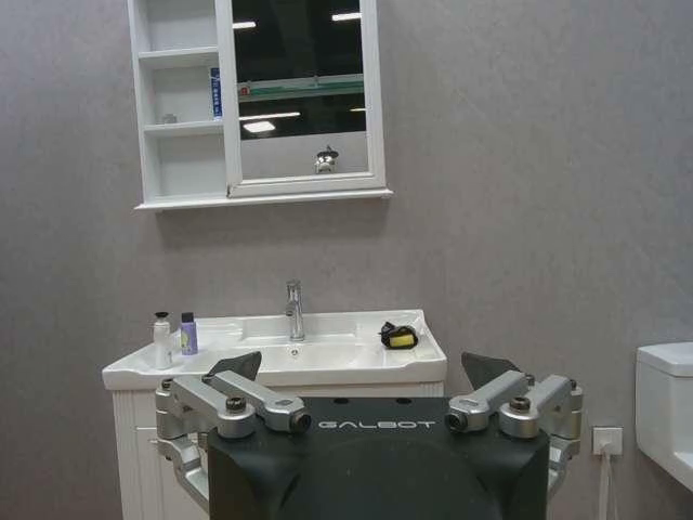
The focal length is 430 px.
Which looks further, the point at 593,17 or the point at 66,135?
the point at 66,135

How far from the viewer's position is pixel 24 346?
1494 mm

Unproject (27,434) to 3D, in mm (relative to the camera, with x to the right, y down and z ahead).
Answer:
(-1131, 623, 1522)

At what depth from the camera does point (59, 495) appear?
1535mm

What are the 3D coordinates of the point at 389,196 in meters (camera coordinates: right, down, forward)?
(0.148, -0.200, 1.275)

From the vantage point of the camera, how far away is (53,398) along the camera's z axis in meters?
1.503

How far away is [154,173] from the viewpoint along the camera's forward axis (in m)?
1.360

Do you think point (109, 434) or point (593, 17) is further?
point (109, 434)

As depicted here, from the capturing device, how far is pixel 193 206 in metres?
1.287

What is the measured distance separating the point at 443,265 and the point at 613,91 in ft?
2.456

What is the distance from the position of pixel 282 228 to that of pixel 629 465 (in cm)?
138.7

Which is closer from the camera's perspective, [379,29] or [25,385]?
[379,29]

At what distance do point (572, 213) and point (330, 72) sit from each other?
877 mm

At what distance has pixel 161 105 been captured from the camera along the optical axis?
1.376m

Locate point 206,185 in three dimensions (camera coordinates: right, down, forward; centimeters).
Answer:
(-44.0, -25.5, 139.1)

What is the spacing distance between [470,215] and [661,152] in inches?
24.12

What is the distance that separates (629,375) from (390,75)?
124.1 centimetres

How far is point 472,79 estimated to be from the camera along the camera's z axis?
4.338 feet

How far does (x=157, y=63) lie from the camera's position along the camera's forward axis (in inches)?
52.14

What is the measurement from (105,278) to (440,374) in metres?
1.170

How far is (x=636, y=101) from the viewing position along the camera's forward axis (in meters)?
1.294
